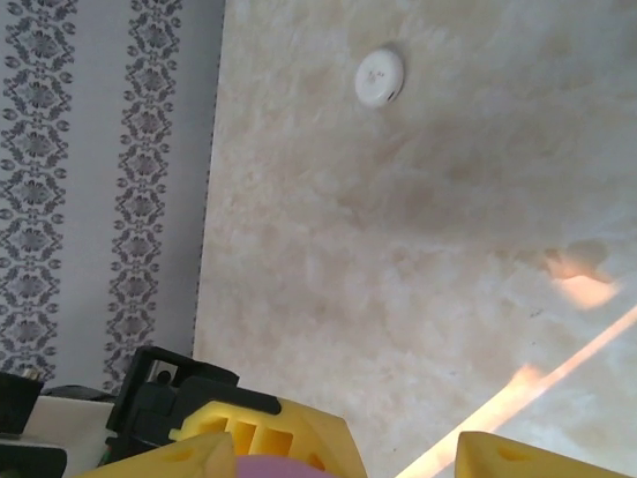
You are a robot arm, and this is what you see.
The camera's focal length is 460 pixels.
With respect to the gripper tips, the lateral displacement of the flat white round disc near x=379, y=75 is 1.3 in right.
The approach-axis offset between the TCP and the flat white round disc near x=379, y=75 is 14.4 in.
